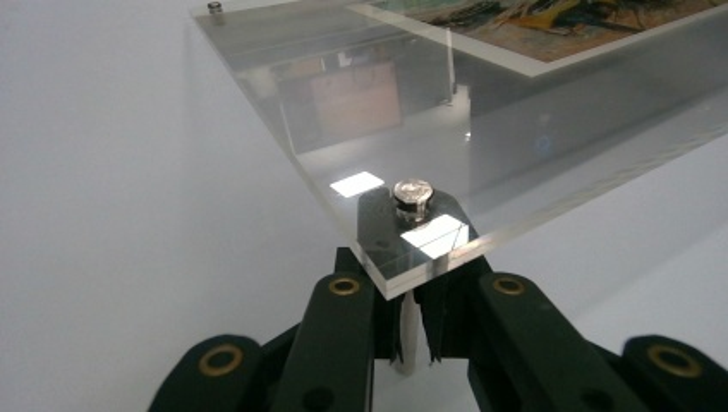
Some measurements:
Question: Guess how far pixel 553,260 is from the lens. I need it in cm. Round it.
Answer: 14

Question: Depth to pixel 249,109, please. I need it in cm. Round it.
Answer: 19

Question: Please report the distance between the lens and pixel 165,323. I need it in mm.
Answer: 119

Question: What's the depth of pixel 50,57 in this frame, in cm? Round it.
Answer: 20

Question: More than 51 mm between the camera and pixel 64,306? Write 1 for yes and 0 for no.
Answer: 1

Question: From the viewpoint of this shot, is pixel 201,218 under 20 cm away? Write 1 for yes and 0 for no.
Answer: 1

